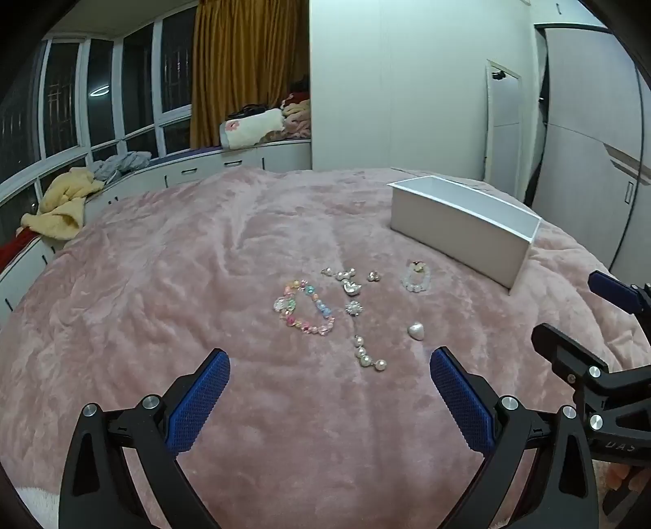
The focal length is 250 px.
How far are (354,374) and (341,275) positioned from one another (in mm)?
159

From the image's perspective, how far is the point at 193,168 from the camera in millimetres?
1501

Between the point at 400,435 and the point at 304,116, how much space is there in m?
1.754

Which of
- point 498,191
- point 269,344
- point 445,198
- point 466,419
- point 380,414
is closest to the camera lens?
point 466,419

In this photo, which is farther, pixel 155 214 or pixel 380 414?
pixel 155 214

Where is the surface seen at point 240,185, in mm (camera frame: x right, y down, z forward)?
(-234, -254, 609)

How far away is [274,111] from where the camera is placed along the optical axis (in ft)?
4.536

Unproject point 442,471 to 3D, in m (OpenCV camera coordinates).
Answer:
(0.098, 0.164, 0.150)

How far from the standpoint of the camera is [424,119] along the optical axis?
120.5 centimetres

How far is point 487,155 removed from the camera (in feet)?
4.296

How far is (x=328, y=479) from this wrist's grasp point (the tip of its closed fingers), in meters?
0.121

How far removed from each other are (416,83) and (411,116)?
23.2cm

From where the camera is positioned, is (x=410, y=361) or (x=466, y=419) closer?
(x=466, y=419)

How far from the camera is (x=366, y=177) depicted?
2.502 feet

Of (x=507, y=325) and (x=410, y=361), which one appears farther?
(x=507, y=325)

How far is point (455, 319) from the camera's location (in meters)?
0.295

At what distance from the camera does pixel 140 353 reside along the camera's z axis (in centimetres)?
20.6

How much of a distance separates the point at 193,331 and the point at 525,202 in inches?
90.87

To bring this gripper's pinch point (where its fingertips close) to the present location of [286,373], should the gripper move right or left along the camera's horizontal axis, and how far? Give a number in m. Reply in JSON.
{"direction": "left", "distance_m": 0.039}

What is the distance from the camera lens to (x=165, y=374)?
200 millimetres

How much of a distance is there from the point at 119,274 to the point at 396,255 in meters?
0.526

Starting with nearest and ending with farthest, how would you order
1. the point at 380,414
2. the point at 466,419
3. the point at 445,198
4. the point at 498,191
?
the point at 466,419, the point at 380,414, the point at 445,198, the point at 498,191

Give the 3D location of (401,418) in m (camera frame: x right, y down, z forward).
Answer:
(0.068, 0.126, 0.197)

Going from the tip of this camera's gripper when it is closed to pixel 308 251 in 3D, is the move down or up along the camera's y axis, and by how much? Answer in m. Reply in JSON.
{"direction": "up", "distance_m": 0.080}

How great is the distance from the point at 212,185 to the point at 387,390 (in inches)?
24.57

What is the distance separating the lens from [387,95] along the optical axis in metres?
1.100

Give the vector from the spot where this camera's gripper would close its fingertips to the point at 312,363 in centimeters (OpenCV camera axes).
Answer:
(-1.5, 4.8, 10.6)
